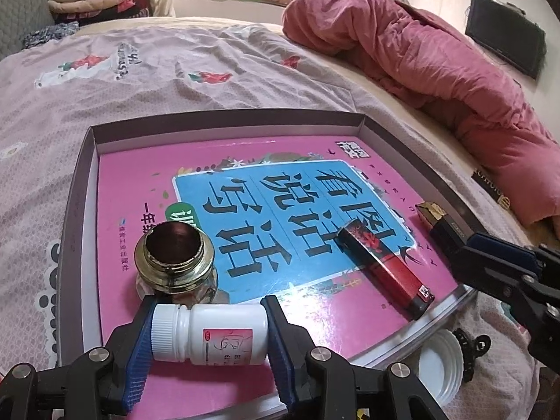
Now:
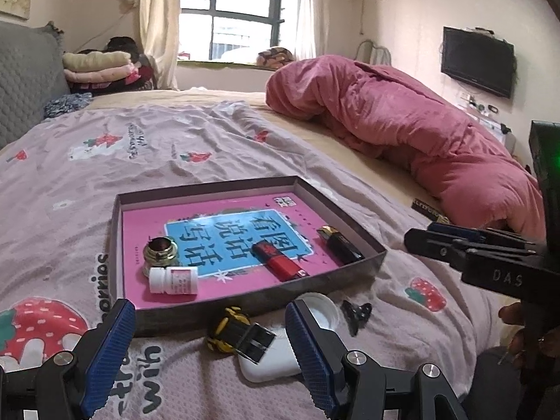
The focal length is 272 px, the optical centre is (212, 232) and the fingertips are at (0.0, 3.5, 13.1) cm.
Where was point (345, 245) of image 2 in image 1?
[462, 238]
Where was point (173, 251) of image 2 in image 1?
[202, 261]
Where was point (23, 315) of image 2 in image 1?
out of view
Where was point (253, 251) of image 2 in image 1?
[340, 240]
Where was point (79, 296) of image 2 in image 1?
[18, 344]
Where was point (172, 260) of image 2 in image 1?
[202, 280]
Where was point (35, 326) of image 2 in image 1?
out of view
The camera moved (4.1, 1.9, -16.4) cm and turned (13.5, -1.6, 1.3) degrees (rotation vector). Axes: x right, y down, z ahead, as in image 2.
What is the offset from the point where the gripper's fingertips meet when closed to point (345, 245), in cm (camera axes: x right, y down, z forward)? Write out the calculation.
Same point in image 1: (462, 238)
Lens distortion: too large to triangulate
Depth by eye ≈ 30.0 cm
Right of the camera ≈ 16.0 cm
Down from the camera ≈ 1.5 cm
Offset = (right, down, depth) − fingertips = (16.0, 1.5, 30.0) − (0.0, 3.5, 13.1) = (16.0, -2.0, 16.9) cm
Would closing now pinch that exact spot? no
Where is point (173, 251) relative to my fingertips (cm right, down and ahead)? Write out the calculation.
Same point in image 1: (202, 261)
Lens distortion: small
Corrected for the turn = (202, 261) rotated by (-13.5, 1.6, -1.3) degrees = (211, 329)
Disparity in y = 329 − 251 = 78 px
Pixels from centre = 329 − 232 = 97 px
Depth = (focal length × move down − pixels from centre × move ahead) / disparity = (272 × 1.9 − 97 × (-16.4)) / 78 = (516.8 − (-1590.8)) / 78 = 2107.6 / 78 = 27.0 cm
Right of the camera = (x − centre x) × depth / focal length = (173 − 212) × 27.0 / 272 = -3.9 cm
Down from the camera = (y − centre y) × depth / focal length = (251 − 232) × 27.0 / 272 = 1.9 cm
Offset = (right, down, depth) − fingertips = (-3.9, 1.9, 27.0) − (0.0, 3.5, 13.1) = (-3.9, -1.6, 13.9) cm
Would closing now pinch that exact spot? no
